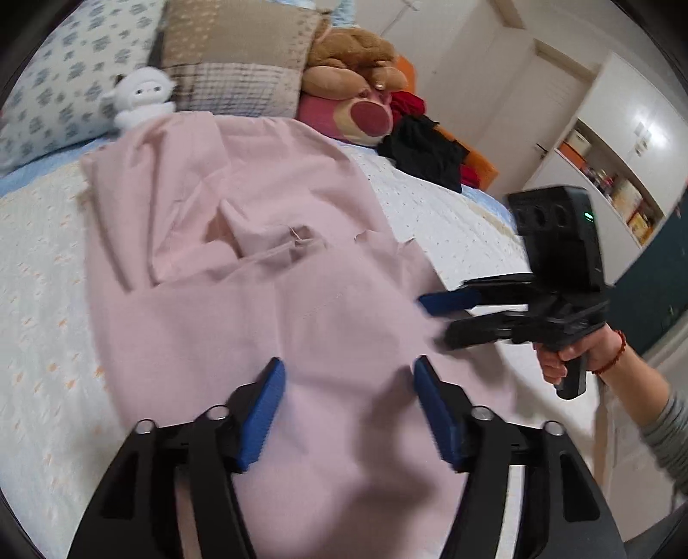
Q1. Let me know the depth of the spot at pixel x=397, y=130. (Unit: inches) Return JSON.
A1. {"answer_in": 28.6}

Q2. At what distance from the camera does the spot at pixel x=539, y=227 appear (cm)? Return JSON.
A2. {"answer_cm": 15.5}

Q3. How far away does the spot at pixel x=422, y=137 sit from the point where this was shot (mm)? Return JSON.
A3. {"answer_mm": 717}

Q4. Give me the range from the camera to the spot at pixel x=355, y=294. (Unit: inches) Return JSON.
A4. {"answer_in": 6.1}

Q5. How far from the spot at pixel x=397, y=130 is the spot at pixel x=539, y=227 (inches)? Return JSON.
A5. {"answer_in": 29.6}

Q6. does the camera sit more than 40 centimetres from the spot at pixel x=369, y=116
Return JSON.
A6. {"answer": true}

